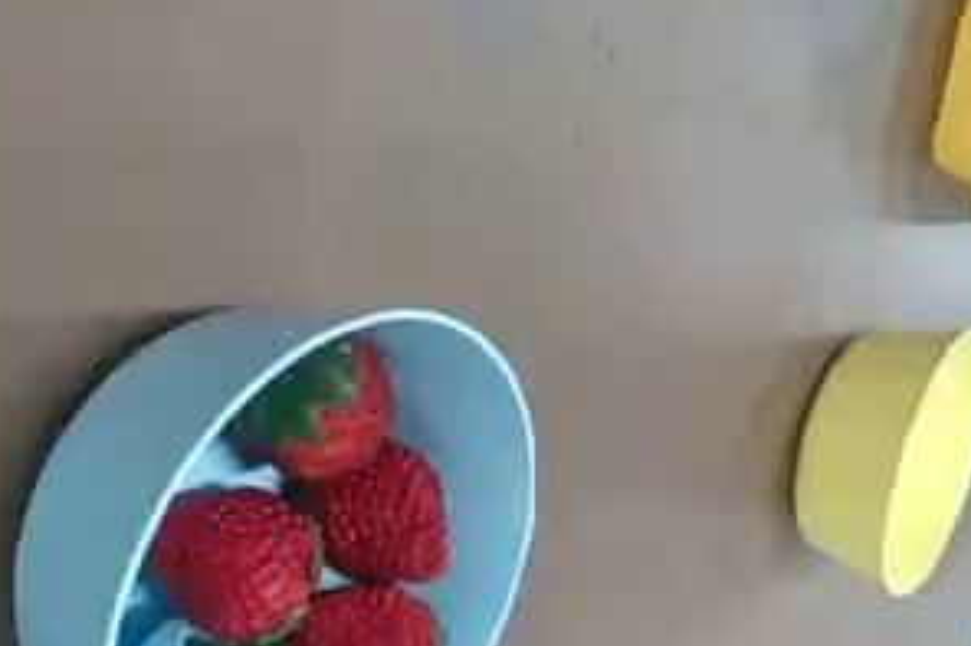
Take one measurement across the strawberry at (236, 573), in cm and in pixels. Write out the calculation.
Real span ≈ 3.0 cm
Edge pixels: (236, 490), (236, 644)
Span in the image = 644 - 490 = 154 px
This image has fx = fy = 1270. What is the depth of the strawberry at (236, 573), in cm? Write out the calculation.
Depth = focal length * real span / span in the image = 1270 * 3.0 / 154 = 24.7 cm
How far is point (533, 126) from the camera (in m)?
0.331
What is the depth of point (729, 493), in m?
0.497
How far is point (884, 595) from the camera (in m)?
0.703
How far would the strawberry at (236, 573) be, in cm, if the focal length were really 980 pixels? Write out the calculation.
Depth = focal length * real span / span in the image = 980 * 3.0 / 154 = 19.1 cm
